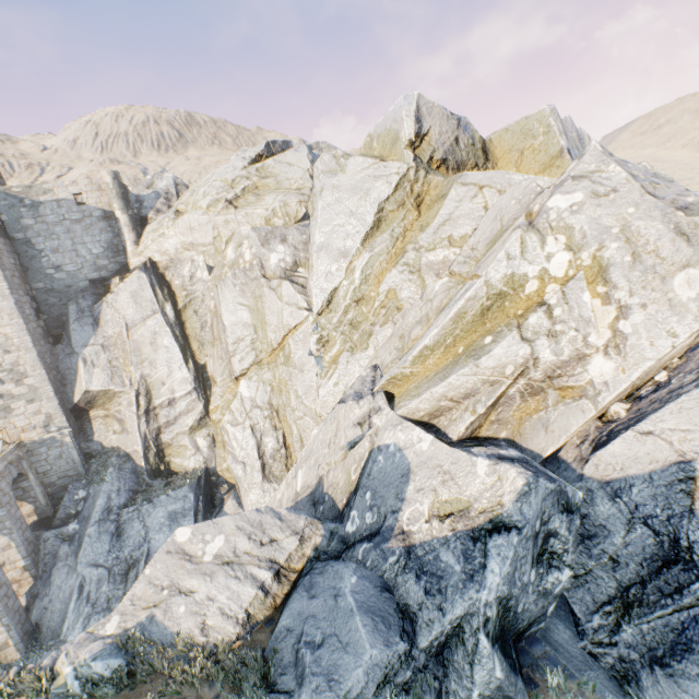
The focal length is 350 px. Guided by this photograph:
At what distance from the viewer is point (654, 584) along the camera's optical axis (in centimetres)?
497

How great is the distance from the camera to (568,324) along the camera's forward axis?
6730mm

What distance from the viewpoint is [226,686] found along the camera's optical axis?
5543mm

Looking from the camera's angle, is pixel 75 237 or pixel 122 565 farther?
pixel 75 237

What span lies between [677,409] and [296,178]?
69.5 ft

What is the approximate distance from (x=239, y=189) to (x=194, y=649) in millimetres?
22433

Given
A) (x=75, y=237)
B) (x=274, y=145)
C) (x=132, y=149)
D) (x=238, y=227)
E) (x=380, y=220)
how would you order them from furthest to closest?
1. (x=132, y=149)
2. (x=274, y=145)
3. (x=75, y=237)
4. (x=238, y=227)
5. (x=380, y=220)

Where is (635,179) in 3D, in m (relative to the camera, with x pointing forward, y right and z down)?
(7.82, 6.39, -3.80)

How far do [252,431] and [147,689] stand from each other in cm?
1080

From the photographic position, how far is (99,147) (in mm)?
71938

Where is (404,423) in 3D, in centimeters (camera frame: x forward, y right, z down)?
(811, 128, 171)

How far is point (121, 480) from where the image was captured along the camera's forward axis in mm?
19797

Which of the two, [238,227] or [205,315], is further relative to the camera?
[205,315]

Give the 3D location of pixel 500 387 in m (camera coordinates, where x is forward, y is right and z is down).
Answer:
(7.36, 3.19, 0.79)

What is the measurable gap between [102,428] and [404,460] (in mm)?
21822

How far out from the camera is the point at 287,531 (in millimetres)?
7773

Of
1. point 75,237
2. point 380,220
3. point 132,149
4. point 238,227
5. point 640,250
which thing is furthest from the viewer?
point 132,149

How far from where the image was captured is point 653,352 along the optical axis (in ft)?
18.5

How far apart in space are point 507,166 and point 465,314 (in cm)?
1314

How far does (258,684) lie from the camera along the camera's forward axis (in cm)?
535

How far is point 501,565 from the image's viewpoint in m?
4.73

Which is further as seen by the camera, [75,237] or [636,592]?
[75,237]

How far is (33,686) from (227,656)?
11.5 ft
